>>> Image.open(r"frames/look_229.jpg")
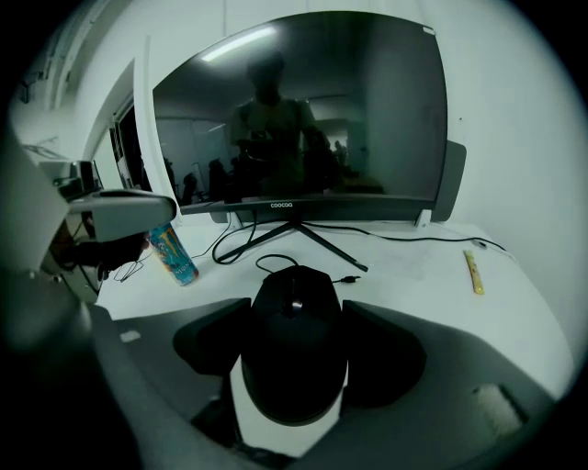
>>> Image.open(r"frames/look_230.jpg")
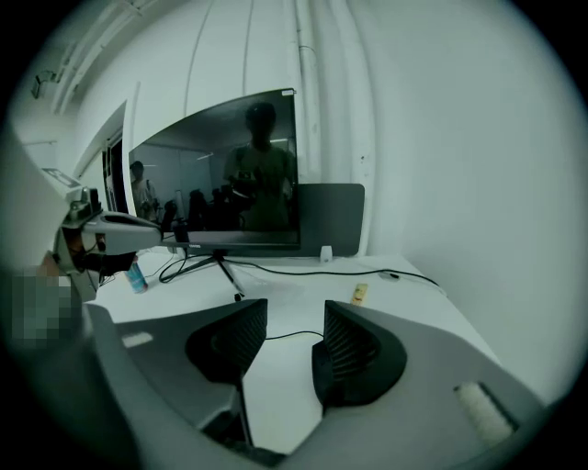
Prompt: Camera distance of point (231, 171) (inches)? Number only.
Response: 11.0

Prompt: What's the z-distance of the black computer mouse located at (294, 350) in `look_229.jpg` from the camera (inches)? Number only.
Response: 3.0

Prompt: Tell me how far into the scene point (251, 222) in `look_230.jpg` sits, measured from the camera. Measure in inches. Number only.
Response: 12.5

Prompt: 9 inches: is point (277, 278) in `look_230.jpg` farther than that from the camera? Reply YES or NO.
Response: YES.

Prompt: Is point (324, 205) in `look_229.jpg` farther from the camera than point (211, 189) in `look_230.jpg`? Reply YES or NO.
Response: NO.

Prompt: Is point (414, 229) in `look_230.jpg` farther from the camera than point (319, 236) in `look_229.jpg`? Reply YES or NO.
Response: YES.

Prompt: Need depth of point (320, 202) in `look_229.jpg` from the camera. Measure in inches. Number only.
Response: 9.8

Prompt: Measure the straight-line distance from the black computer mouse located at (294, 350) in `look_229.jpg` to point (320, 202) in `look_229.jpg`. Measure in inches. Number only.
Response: 8.8

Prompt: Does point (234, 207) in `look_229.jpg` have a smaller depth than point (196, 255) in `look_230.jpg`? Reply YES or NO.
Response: YES.

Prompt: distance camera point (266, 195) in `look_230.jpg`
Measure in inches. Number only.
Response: 11.5

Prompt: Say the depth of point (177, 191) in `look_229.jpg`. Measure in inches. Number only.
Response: 11.6

